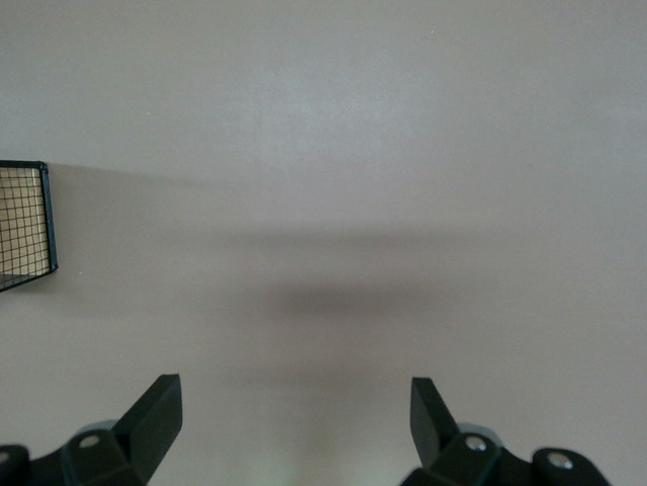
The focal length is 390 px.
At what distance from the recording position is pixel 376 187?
1.775 ft

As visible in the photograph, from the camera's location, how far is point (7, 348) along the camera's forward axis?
59.5cm

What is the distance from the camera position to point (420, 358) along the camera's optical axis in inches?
23.24

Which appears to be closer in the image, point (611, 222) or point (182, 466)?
point (611, 222)

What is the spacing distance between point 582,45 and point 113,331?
76.6 centimetres

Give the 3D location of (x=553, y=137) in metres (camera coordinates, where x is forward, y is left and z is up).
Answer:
(0.525, -0.308, 0.145)

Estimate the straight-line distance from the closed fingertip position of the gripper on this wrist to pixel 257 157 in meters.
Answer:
0.420

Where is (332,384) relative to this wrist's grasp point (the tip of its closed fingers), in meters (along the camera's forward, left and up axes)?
(0.436, -0.020, -0.155)

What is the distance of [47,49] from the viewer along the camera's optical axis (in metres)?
0.511

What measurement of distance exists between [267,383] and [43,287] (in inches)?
14.25

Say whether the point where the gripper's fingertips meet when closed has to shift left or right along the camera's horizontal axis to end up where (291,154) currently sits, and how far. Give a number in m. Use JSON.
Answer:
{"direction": "left", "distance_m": 0.036}

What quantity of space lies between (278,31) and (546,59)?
35.1 centimetres

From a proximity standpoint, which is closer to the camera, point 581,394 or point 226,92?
point 226,92

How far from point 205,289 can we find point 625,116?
2.052ft

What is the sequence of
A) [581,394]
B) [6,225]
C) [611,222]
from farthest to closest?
[581,394] > [611,222] > [6,225]

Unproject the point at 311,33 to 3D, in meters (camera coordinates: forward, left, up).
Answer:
(0.503, 0.018, 0.272)

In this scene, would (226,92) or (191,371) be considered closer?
(226,92)

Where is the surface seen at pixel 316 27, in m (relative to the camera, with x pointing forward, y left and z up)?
(0.502, 0.012, 0.279)

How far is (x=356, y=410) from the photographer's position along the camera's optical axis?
0.608 m

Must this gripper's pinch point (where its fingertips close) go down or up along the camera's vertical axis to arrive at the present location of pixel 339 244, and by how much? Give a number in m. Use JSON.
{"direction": "up", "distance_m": 0.060}

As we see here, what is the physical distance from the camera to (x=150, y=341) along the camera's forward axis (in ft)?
1.935

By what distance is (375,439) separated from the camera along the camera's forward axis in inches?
24.35

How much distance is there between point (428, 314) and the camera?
57.6 cm

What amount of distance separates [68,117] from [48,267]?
0.704 feet

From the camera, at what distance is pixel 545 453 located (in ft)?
0.320

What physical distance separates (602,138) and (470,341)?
0.335 meters

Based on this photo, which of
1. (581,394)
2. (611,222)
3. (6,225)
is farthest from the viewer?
(581,394)
